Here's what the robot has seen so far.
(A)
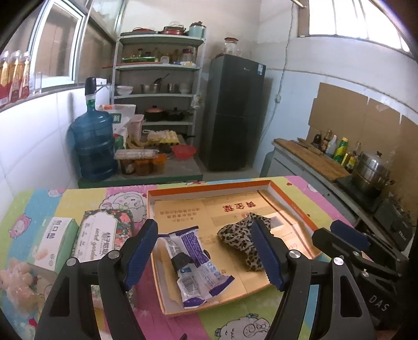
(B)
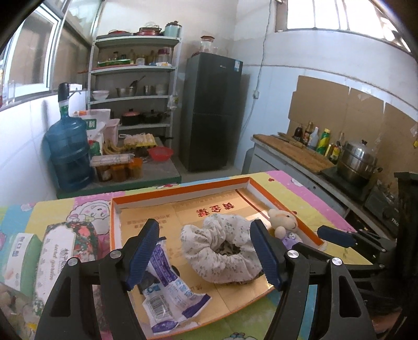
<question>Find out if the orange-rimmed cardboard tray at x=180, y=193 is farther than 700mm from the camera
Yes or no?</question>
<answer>No</answer>
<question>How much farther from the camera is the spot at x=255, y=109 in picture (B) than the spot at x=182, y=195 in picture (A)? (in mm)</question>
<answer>1454mm</answer>
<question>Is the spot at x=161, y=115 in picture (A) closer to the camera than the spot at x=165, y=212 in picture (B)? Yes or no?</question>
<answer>No</answer>
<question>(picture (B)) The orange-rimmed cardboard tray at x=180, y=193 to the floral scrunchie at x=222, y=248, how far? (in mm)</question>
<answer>146mm</answer>
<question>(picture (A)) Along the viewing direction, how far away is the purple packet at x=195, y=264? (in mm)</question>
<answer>182mm</answer>
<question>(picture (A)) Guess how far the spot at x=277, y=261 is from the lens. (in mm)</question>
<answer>70mm</answer>
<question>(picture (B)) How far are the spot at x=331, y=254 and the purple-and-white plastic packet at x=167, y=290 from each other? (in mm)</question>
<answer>293mm</answer>
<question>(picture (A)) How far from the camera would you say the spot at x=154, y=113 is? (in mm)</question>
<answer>1712mm</answer>
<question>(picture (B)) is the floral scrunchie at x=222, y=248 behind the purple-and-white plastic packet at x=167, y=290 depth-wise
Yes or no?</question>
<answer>Yes</answer>
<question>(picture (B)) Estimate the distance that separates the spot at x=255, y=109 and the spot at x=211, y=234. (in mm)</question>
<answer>1938mm</answer>
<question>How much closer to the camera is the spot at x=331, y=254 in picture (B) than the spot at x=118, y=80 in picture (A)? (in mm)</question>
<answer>1329mm</answer>
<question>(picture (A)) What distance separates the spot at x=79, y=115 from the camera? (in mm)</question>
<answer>718mm</answer>
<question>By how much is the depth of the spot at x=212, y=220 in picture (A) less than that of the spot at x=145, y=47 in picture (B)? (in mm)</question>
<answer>1132mm</answer>
